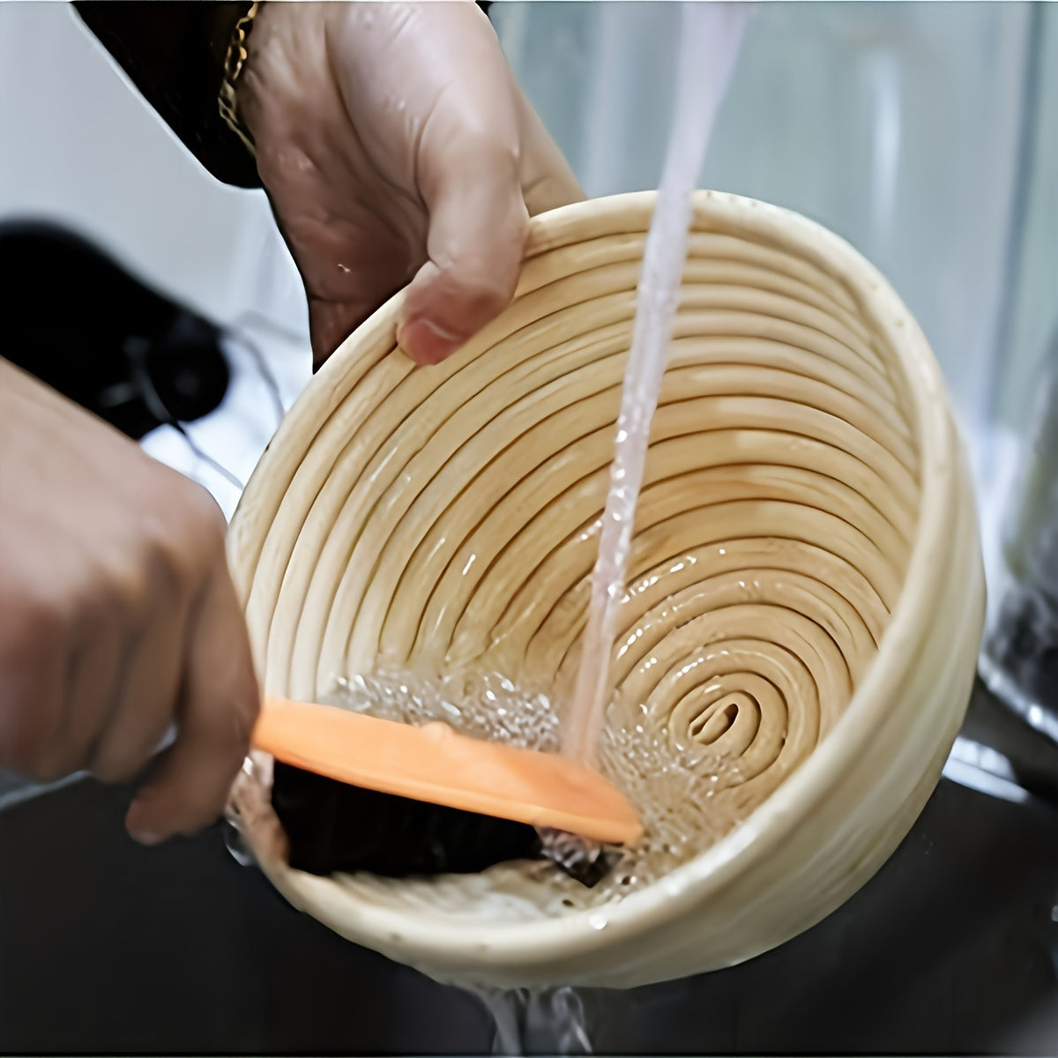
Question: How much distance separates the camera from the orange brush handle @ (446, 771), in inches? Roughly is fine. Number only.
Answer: 17

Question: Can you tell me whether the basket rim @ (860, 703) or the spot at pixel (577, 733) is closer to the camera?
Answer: basket rim @ (860, 703)

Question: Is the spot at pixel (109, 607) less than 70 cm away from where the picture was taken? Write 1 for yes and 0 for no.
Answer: 1

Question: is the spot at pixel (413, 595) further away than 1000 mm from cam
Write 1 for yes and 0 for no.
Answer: 0

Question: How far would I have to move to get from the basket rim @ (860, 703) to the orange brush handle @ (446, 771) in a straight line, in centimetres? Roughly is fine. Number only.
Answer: 12

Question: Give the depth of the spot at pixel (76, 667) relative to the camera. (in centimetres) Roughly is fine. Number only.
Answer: 34

